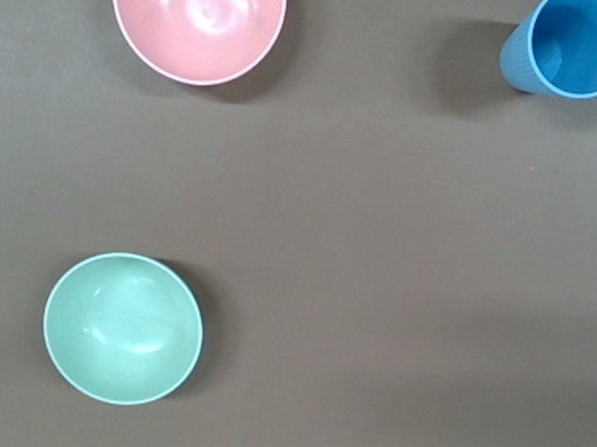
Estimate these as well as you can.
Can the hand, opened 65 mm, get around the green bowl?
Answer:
no
